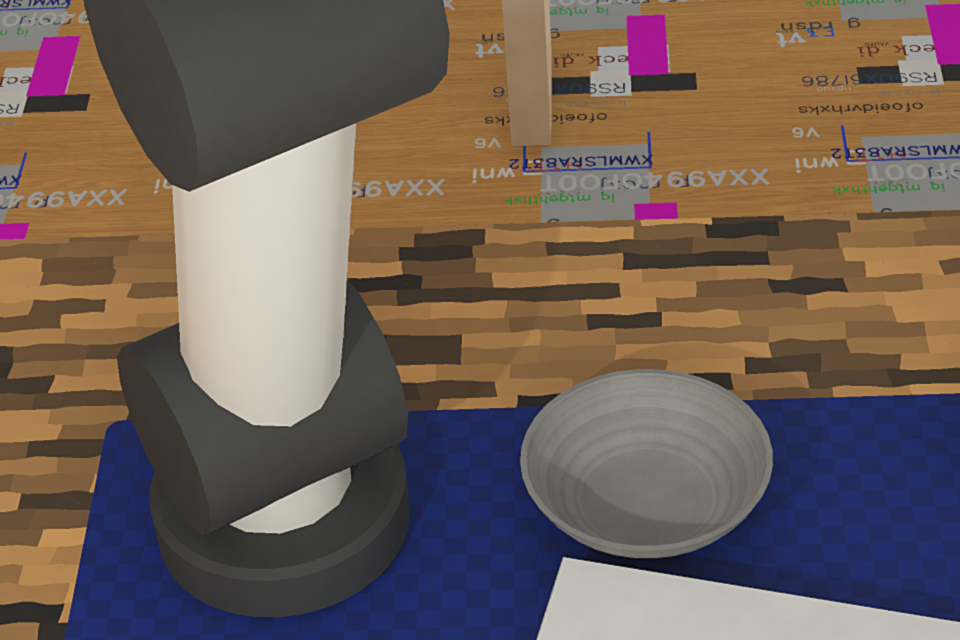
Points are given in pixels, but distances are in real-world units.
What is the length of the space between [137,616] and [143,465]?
104mm

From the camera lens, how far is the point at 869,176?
7.939 feet

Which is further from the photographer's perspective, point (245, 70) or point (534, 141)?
point (534, 141)

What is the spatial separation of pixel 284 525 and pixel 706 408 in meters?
0.23

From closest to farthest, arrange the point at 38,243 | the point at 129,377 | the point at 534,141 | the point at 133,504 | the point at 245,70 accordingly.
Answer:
1. the point at 245,70
2. the point at 129,377
3. the point at 133,504
4. the point at 38,243
5. the point at 534,141

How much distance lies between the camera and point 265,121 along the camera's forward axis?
80.5cm

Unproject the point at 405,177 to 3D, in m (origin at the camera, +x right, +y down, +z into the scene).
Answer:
(-0.083, -0.159, 2.469)

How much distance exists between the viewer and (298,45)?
2.612 feet

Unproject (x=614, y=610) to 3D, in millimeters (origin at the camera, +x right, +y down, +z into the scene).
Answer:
(63, 137, 1038)

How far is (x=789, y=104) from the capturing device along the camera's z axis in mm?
2524

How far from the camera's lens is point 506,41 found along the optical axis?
7.861 feet

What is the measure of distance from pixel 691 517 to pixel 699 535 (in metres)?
0.02

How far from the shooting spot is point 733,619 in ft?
3.38

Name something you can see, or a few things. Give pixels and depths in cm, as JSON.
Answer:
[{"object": "bowl", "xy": [646, 462], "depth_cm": 113.6}]

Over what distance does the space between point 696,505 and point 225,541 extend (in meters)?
0.24

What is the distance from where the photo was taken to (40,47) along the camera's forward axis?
2701 millimetres

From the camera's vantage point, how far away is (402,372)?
120.3cm

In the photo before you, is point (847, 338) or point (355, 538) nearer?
point (355, 538)
